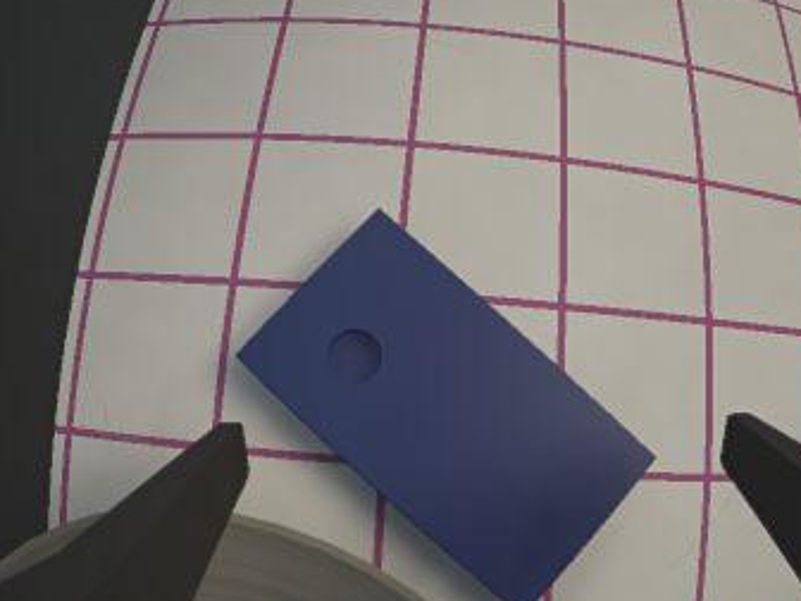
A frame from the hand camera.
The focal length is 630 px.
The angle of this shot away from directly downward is 15 degrees.
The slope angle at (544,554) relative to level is 0 degrees.
